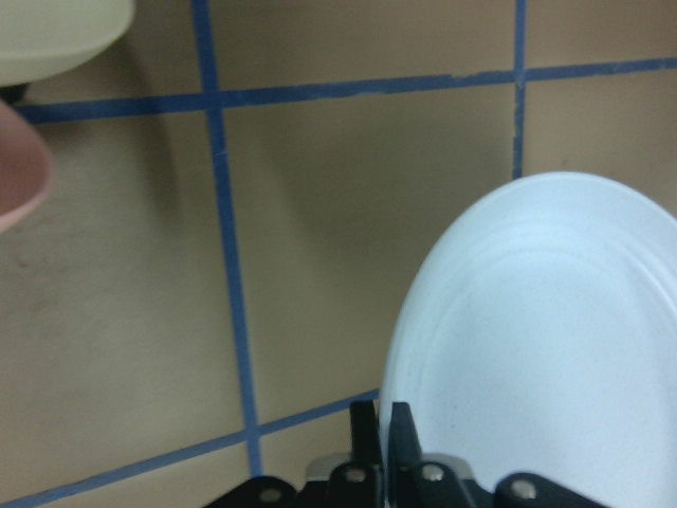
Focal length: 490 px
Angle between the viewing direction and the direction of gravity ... 27 degrees
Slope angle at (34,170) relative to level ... 61 degrees
